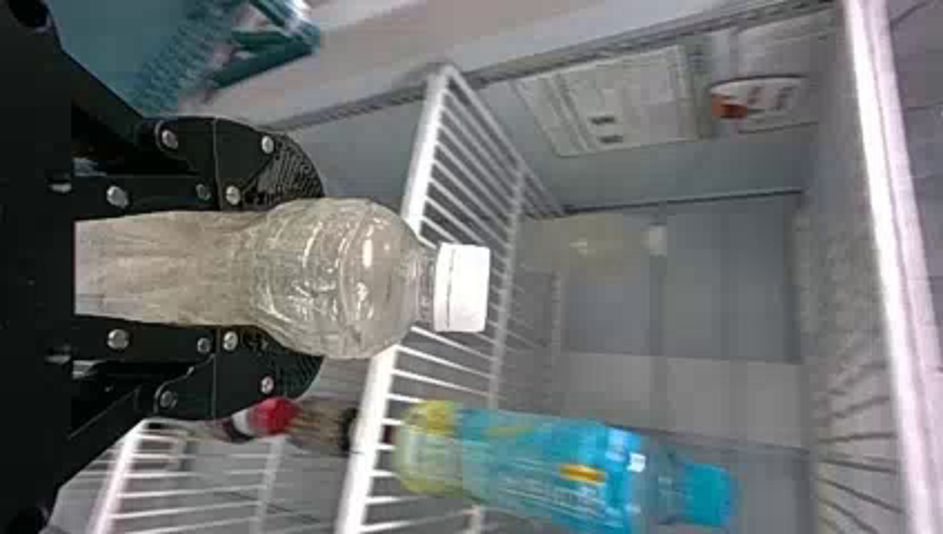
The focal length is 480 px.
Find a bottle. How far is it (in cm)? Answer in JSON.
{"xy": [319, 272], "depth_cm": 13.9}
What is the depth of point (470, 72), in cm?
42.6
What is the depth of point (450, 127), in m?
0.44
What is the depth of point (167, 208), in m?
0.12
